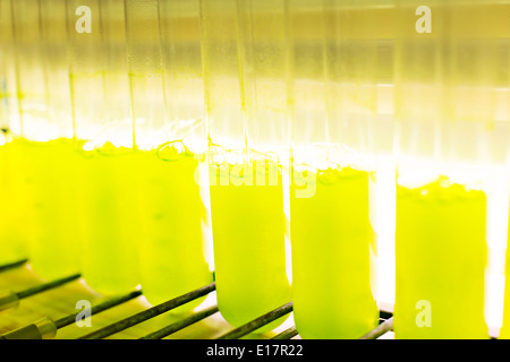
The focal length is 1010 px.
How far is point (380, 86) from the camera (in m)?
0.346
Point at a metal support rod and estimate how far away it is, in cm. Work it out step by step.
Pixel: (150, 313)
Opposite edges: (78, 338), (215, 285)
Apparent size = sqrt((215 - 78)^2 + (338 - 285)^2) = 147 px
True size ≈ 5.5 cm
Depth = focal length * true size / apparent size = 1010 * 5.5 / 147 = 37.8 cm
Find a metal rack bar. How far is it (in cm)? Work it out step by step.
Pixel: (181, 324)
Opposite edges: (138, 338), (217, 308)
Apparent size = sqrt((217 - 138)^2 + (338 - 308)^2) = 85 px
True size ≈ 3.1 cm
Depth = focal length * true size / apparent size = 1010 * 3.1 / 85 = 36.8 cm
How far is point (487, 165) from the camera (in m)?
0.325
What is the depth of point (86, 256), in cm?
42.0
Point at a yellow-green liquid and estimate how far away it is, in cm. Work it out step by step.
Pixel: (248, 249)
Opposite edges: (231, 165), (258, 332)
Apparent size = sqrt((258 - 231)^2 + (332 - 165)^2) = 169 px
True size ≈ 6.2 cm
Depth = focal length * true size / apparent size = 1010 * 6.2 / 169 = 37.1 cm
